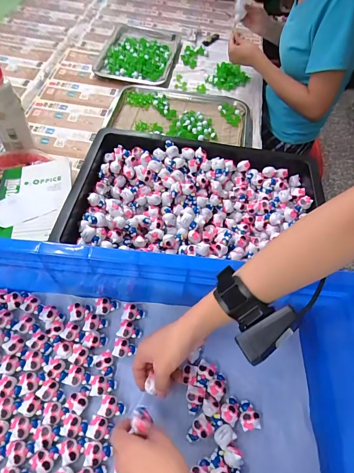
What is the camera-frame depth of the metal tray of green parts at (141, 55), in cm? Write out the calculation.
Opposite edges: (102, 51), (173, 63)
True size across the view ≈ 22.2 cm
Size in pixels = √((173 − 102)² + (63 − 51)²) = 72 px
Focal length ≈ 310 px
Depth = focal length × true size / size in pixels = 310 × 22.2 / 72 = 95.6 cm
